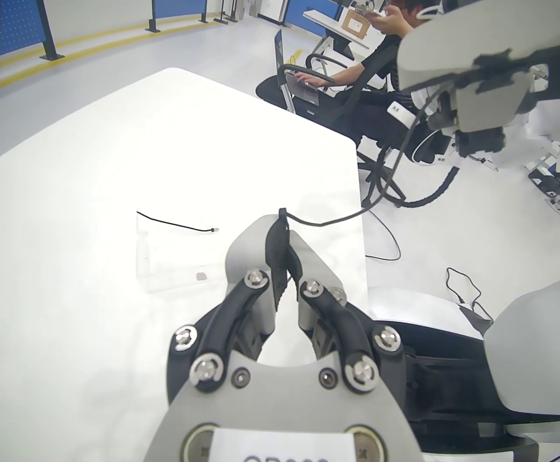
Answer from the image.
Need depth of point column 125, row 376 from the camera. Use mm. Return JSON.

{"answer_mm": 182}

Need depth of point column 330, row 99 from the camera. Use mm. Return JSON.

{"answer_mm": 1141}

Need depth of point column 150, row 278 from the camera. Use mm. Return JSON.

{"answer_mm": 241}

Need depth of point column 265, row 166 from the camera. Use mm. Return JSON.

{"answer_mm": 437}

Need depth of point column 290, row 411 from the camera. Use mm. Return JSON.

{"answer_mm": 55}

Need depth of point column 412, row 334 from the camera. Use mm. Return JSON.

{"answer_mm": 628}

